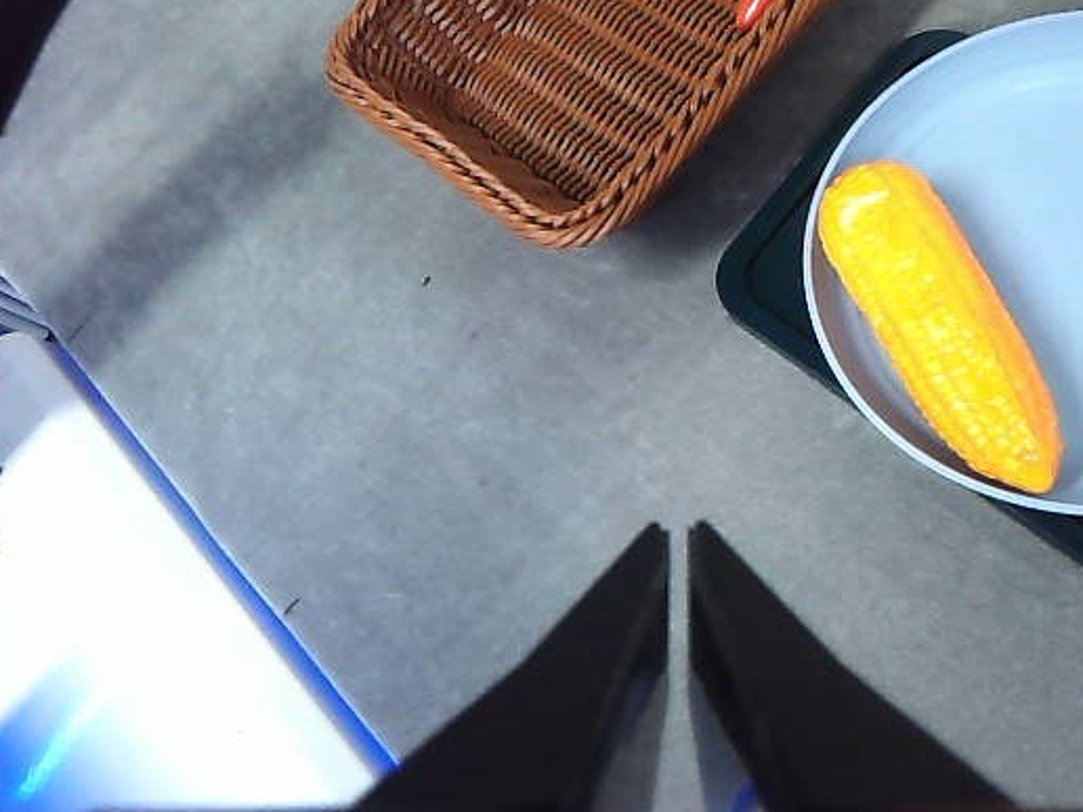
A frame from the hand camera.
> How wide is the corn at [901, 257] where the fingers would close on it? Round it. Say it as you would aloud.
four centimetres
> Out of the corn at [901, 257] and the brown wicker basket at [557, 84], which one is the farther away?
the brown wicker basket
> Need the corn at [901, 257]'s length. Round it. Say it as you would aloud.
thirteen centimetres
